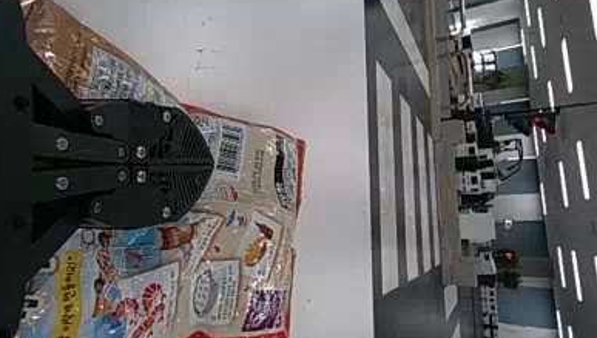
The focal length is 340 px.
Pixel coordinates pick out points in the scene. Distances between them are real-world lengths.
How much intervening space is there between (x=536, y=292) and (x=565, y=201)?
4.790 meters

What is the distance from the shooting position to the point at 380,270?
293.3 cm

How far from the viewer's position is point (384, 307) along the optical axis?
2969 mm

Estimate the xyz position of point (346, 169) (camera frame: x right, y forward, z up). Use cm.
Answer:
(7.1, 49.2, 0.0)

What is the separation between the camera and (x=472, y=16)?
12098 mm

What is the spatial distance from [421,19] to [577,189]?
5376 mm

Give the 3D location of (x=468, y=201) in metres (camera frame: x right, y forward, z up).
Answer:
(4.727, 9.135, -0.903)

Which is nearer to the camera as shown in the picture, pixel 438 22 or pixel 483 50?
pixel 438 22

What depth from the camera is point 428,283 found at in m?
4.671

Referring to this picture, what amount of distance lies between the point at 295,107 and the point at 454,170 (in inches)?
306.97

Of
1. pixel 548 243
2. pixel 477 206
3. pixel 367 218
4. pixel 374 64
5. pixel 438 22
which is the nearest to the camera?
pixel 367 218

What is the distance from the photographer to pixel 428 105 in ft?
19.567

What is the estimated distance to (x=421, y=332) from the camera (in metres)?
4.123

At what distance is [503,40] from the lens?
12.021m

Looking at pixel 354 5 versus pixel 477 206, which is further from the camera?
pixel 477 206

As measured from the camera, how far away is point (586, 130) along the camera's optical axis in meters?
6.241

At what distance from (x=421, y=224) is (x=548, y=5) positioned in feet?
24.493
